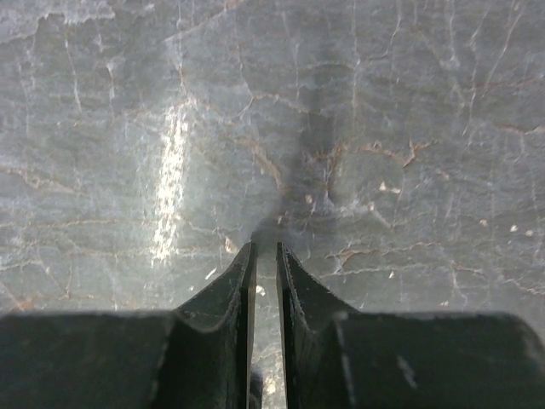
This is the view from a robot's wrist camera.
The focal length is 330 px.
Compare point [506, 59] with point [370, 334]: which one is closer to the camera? Point [370, 334], I think.
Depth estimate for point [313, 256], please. It's about 6.0 inches away.
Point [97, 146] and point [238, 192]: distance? Estimated: 2.5 inches.
